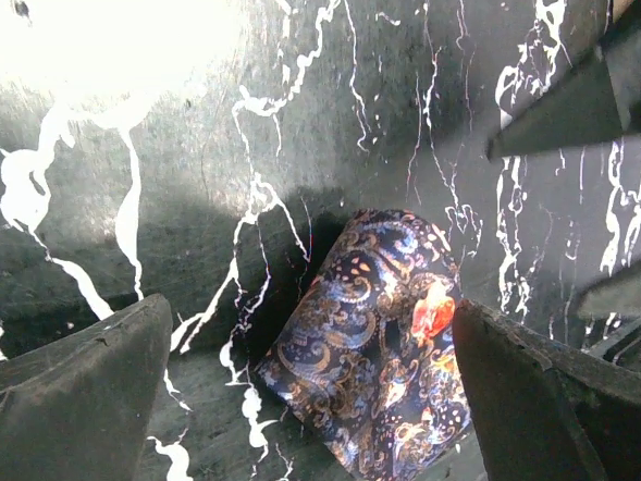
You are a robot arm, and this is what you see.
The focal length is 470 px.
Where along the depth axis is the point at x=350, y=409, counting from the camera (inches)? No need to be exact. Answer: About 6 inches.
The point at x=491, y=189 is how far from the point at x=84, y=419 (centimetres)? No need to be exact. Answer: About 22 centimetres.
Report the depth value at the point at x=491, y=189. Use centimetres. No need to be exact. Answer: About 25 centimetres.
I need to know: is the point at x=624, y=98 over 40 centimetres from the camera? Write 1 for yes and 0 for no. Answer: 0
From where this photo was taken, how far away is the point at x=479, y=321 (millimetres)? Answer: About 125 millimetres.
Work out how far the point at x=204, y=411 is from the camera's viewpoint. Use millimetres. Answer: About 171 millimetres.
